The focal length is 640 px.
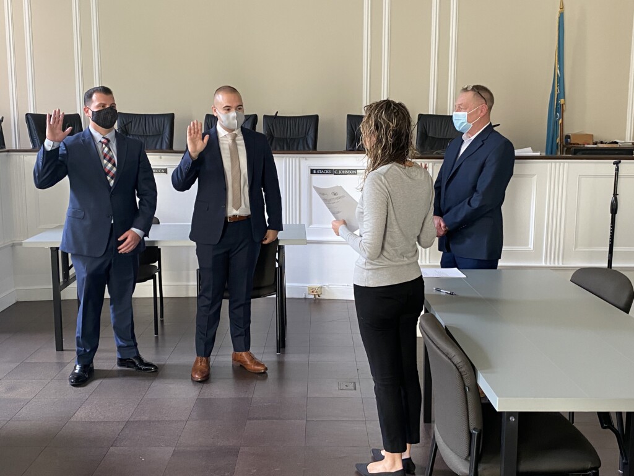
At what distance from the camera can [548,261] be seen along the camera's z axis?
5.51m

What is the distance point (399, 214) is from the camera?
2.44 meters

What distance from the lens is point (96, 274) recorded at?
150 inches

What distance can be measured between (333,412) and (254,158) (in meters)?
1.52

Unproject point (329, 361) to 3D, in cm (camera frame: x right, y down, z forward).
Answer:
(8, 82, 426)

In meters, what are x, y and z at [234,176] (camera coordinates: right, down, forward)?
(-0.48, -0.35, 3.72)

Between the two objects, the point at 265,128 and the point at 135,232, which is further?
the point at 265,128

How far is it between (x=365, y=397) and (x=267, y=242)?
3.62 ft

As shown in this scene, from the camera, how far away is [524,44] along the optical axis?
24.7 feet

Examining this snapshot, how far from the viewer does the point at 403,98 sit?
7613mm

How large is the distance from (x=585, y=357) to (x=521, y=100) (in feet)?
19.9

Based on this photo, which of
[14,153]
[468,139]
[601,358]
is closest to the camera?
[601,358]

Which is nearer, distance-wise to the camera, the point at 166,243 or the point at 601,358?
the point at 601,358

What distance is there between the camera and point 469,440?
80.3 inches

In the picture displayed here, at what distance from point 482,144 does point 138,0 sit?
17.3 ft

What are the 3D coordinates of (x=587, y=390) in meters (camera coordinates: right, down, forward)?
(0.79, 0.44, 1.87)

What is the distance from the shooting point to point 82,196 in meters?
3.71

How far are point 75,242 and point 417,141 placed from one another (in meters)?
4.21

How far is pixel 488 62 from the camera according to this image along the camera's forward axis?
24.8 feet

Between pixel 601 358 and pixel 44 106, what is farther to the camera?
pixel 44 106

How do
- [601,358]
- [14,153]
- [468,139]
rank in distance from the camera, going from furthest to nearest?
[14,153]
[468,139]
[601,358]

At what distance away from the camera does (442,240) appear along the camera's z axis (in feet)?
12.6

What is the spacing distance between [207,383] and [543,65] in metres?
5.76
